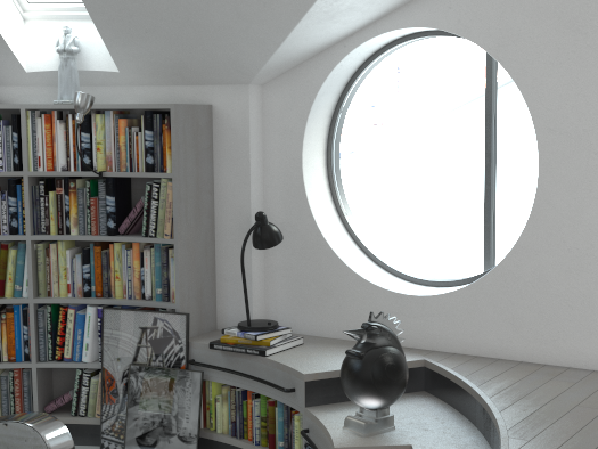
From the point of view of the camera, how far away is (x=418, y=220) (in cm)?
2582

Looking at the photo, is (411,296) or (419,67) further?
(419,67)

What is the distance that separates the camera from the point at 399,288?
5726 mm

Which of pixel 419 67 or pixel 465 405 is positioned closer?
pixel 465 405

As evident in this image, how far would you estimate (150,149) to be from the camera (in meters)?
5.96

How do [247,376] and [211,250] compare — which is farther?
[211,250]

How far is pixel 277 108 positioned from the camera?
5999 mm

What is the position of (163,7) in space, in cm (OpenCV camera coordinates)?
(-71, -115, 546)

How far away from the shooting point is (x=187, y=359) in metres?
5.91

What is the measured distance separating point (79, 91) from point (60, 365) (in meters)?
1.64

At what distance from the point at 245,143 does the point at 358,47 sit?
886 mm

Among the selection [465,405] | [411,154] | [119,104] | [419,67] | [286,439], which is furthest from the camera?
[419,67]

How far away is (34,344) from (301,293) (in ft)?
5.37

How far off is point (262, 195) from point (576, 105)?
2010 millimetres

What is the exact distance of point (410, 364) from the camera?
5.32 meters

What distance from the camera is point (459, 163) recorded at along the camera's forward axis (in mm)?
25502

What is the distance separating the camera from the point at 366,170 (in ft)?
86.1

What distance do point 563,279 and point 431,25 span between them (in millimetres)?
1525

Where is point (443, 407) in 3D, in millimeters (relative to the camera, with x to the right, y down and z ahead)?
(731, 926, 5052)

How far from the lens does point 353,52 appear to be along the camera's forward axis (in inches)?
225

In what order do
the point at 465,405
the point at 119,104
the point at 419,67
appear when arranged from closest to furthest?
the point at 465,405, the point at 119,104, the point at 419,67

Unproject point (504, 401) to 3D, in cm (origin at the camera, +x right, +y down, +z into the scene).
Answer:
(93, 81, 451)

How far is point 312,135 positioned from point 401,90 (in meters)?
31.2
